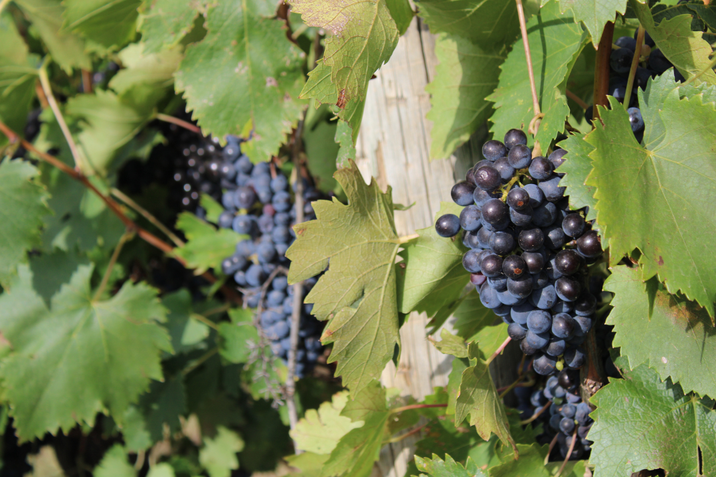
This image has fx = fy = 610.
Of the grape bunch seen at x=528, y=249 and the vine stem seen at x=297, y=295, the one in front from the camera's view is the grape bunch.
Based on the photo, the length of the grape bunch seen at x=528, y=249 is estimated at 140mm.
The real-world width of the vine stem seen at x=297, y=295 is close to 8mm.
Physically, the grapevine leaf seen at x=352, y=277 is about 138mm in length.
